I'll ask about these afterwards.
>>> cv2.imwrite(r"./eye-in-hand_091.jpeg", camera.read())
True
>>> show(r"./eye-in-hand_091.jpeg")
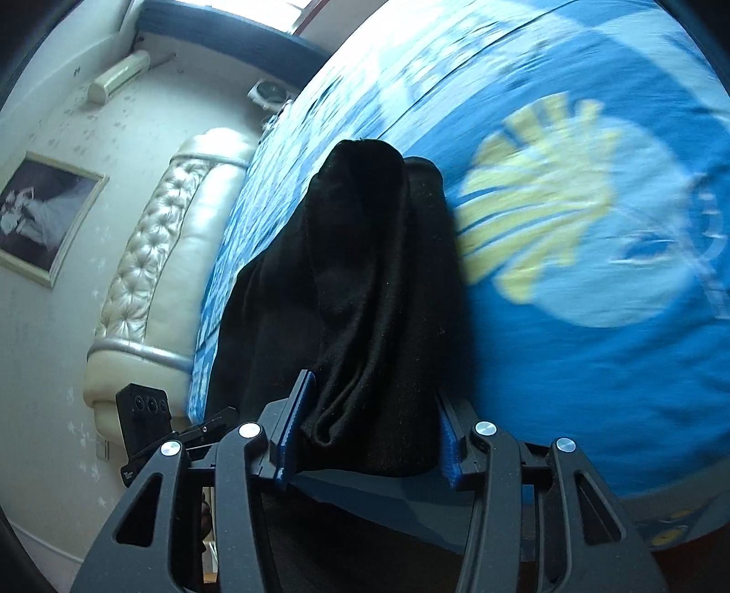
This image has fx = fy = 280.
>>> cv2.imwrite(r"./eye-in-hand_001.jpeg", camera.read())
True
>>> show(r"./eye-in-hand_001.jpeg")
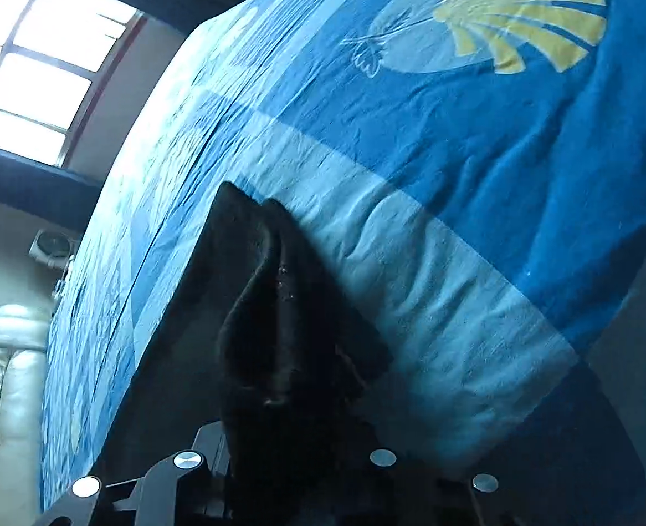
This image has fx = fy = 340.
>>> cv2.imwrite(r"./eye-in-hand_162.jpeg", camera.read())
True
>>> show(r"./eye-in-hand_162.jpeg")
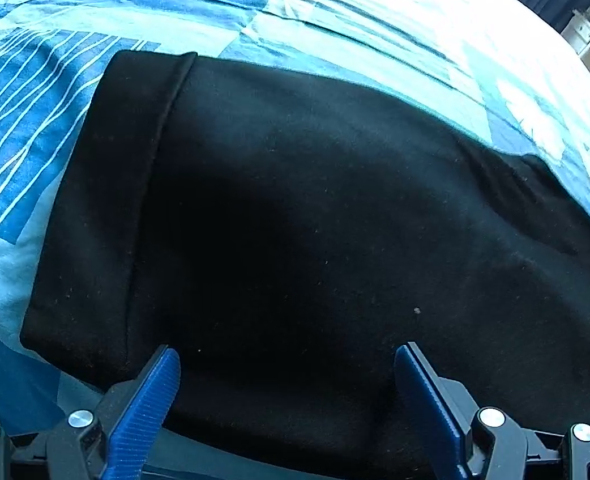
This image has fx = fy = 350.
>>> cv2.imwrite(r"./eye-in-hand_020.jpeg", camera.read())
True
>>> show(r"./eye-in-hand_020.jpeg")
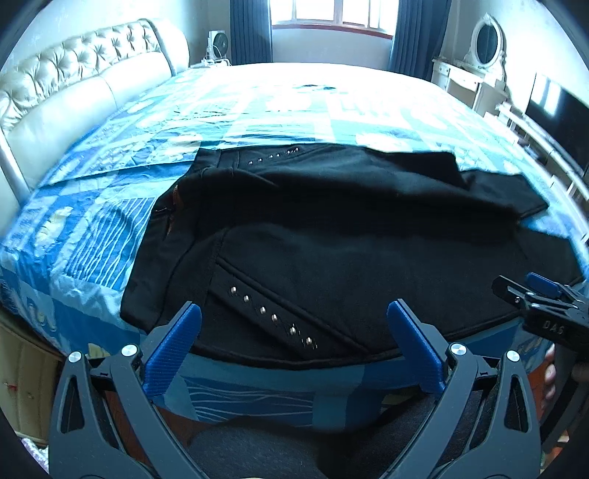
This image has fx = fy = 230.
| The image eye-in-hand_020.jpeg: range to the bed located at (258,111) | 52 cm |
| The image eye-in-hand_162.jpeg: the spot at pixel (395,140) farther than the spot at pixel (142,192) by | 4 cm |
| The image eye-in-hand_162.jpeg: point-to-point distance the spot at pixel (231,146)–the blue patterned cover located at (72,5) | 25 cm |
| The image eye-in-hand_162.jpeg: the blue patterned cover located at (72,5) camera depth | 21 cm |
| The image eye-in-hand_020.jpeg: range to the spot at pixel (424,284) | 21 cm |
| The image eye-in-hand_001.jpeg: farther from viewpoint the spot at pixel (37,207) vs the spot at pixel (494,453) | the spot at pixel (37,207) |
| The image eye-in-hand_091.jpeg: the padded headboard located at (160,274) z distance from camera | 109 cm |
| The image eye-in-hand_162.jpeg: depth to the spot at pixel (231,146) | 13 cm |
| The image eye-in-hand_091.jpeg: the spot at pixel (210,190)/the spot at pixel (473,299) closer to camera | the spot at pixel (473,299) |
